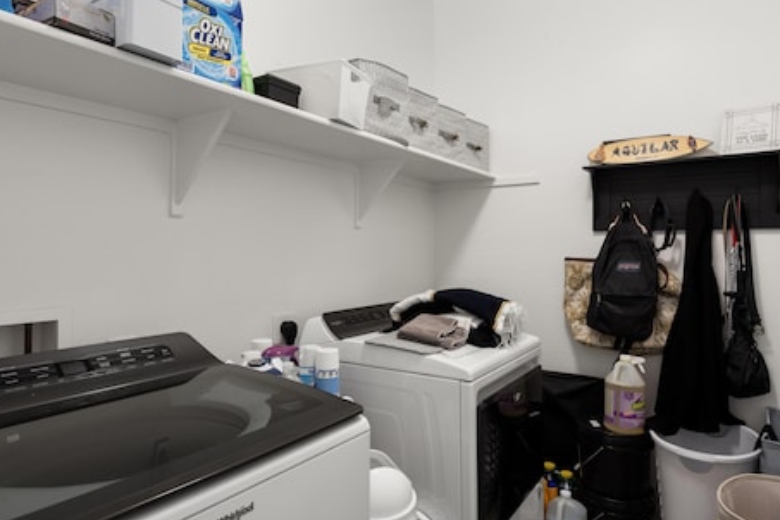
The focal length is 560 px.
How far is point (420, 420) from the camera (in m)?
1.467
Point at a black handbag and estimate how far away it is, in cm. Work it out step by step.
Position in the image: (742, 309)
Edge pixels: (734, 195), (748, 396)
Size in the image = sqrt((748 - 734)^2 + (396 - 195)^2) = 201 px
Real size ≈ 65.6 cm
Distance from the camera = focal length * real size / size in the image = 560 * 65.6 / 201 = 182.8 cm
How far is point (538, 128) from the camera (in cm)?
228.8
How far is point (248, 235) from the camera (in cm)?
161.2
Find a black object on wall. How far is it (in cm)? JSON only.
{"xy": [691, 178], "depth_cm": 196.8}
